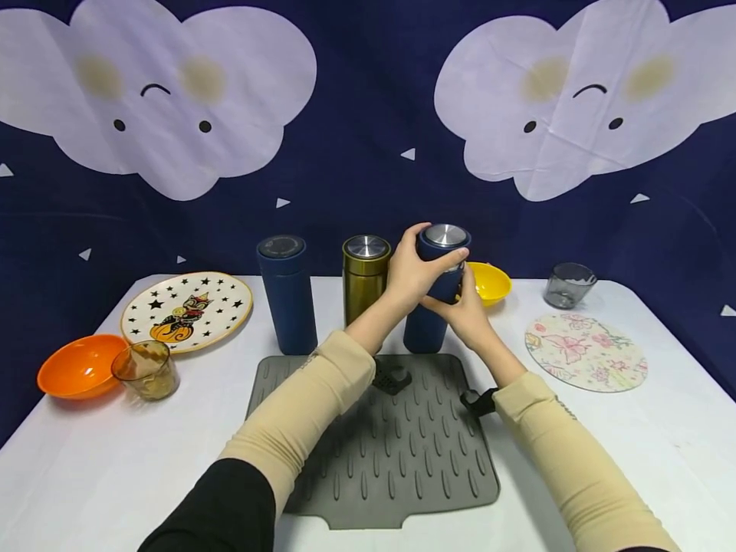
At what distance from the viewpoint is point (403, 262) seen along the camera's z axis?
431 millimetres

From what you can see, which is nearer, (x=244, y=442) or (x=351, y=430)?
(x=244, y=442)

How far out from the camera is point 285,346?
57.7cm

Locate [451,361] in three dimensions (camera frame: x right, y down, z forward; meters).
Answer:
(0.131, 0.149, 0.574)

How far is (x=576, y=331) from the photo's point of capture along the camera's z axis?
642 mm

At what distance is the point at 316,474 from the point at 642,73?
73.3 centimetres

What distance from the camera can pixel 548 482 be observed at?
1.196 feet

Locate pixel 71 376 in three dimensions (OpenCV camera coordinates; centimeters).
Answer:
(-38.7, 14.6, 45.4)

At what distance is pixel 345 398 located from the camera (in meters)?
0.36

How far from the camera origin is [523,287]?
733 mm

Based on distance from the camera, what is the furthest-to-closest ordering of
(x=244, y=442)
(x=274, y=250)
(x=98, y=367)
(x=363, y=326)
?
(x=98, y=367) > (x=274, y=250) > (x=363, y=326) > (x=244, y=442)

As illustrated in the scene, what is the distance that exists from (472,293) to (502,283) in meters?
0.20

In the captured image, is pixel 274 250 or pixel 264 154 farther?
pixel 264 154

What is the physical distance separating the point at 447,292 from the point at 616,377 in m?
0.32

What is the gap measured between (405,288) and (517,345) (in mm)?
317

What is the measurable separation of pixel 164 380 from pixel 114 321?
0.664 feet

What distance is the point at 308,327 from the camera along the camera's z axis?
22.35 inches

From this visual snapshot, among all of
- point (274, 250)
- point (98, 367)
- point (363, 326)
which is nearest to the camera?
point (363, 326)

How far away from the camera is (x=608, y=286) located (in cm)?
75.1

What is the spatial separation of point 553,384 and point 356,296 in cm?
33.3

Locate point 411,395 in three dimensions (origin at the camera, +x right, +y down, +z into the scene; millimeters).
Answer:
(63, 192, 525)

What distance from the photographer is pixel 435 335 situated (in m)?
0.58

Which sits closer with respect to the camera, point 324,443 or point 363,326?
point 363,326
